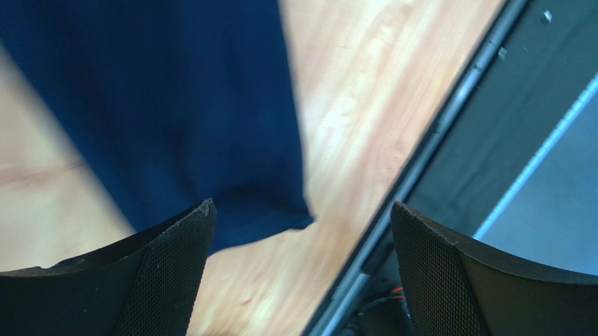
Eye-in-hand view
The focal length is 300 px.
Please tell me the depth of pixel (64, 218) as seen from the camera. 22.6 centimetres.
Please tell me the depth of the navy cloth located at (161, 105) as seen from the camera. 20.5 centimetres.
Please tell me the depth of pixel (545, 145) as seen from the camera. 31.6 centimetres.
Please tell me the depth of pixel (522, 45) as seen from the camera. 25.5 centimetres.
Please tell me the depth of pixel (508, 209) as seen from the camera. 35.2 centimetres.
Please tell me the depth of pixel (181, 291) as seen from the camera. 11.0 centimetres.
